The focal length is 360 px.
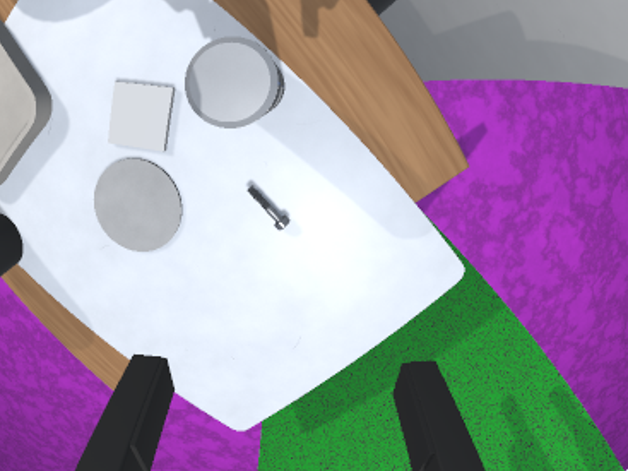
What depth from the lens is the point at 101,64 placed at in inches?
11.19

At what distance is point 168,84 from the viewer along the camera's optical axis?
11.78 inches

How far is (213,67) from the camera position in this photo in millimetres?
178

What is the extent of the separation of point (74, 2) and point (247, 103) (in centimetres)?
26.6

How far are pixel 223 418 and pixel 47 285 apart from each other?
30.6 cm

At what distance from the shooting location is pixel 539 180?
1.083m

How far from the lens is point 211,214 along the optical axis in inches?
13.78

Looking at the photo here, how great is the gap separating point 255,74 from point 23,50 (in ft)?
1.017

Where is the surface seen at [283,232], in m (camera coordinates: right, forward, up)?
(-0.031, 0.361, 0.003)

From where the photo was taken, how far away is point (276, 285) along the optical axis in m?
0.383

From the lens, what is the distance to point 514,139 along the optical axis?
1.029 metres

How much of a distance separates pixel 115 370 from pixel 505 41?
74.1cm

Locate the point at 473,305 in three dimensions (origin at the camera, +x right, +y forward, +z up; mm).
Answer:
(312, 656, -133)

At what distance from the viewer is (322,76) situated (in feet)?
1.004

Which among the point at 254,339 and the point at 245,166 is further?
the point at 254,339

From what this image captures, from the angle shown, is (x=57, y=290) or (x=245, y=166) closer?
(x=245, y=166)

